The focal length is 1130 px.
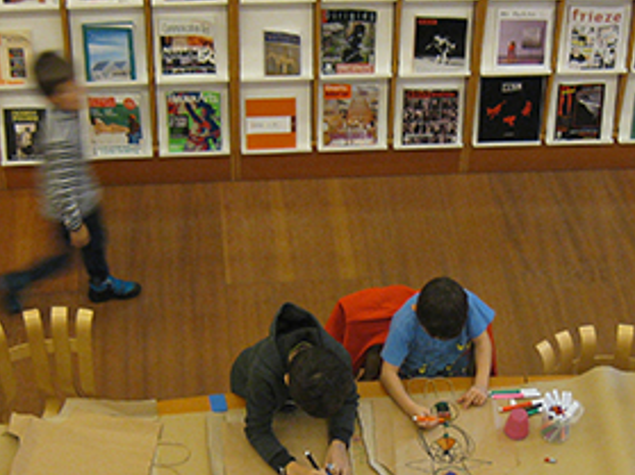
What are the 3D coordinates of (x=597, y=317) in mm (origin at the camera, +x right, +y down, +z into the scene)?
(1288, 364, 5115)

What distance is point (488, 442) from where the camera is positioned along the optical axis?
135 inches

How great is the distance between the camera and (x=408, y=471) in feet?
10.9

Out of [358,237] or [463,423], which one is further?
[358,237]

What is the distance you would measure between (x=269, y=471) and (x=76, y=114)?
6.26 feet

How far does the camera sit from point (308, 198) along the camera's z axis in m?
5.79

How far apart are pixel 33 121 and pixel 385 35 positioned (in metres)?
1.77

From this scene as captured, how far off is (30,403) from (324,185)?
6.32ft

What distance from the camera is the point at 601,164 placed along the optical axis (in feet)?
19.8

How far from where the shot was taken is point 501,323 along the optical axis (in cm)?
506

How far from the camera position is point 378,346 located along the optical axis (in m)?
3.82

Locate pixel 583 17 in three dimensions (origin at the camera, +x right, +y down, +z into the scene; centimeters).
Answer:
(133, -110, 567)

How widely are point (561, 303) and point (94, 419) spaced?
247 cm

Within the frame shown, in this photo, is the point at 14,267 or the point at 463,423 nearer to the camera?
the point at 463,423

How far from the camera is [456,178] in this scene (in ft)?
19.5

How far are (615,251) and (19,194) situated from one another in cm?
296

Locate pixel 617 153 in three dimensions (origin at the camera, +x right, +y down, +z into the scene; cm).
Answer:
(161, -45, 599)

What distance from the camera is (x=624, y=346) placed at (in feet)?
12.4

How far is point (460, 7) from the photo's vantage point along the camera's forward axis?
561cm

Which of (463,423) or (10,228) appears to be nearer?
(463,423)

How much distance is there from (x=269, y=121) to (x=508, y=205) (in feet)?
4.20
